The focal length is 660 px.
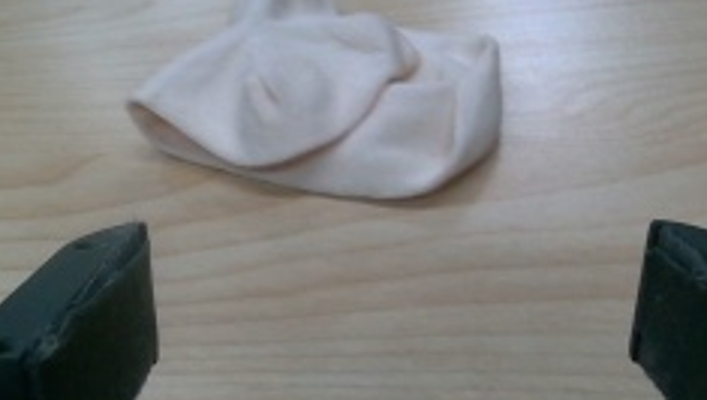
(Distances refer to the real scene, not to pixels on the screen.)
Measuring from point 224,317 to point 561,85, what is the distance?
0.123 meters

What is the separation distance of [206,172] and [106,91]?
0.067 metres

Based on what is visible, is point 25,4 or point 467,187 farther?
point 25,4

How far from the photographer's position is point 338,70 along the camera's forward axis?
0.640ft

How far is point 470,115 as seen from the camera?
0.185 meters

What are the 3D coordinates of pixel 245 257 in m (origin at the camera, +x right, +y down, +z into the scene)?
(-0.029, 0.015, 0.172)

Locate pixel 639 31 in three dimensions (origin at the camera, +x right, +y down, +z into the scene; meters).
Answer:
(0.093, -0.055, 0.217)

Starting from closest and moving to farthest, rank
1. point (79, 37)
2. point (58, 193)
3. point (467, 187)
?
point (467, 187) → point (58, 193) → point (79, 37)

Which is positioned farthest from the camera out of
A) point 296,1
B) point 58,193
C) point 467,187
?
point 296,1

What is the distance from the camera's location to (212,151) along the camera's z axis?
0.627 feet

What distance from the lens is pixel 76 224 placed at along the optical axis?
19.0cm

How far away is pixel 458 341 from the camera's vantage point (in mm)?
146

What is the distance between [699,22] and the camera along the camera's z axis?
21.5 centimetres

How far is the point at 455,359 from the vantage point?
14.3cm

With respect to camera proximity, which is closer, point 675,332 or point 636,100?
point 675,332

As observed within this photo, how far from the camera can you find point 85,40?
266mm

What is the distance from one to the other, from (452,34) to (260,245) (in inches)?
4.20

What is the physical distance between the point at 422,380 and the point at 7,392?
0.094 meters

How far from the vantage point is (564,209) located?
168mm

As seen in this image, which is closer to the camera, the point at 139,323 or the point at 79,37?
the point at 139,323

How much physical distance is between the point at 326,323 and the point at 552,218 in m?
0.063

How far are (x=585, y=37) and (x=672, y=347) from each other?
6.10 inches

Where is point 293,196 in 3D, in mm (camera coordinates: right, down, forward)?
(-17, -1, 186)
